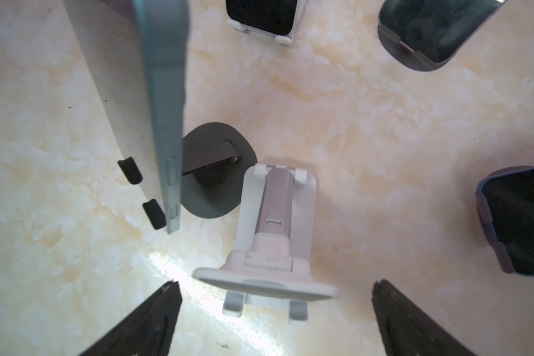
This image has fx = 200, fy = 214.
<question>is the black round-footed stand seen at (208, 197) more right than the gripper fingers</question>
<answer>Nope</answer>
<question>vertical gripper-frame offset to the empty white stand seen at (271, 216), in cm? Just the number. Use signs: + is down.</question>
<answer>-1.1</answer>
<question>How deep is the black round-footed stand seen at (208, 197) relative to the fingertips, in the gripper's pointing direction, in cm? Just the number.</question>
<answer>9.9</answer>
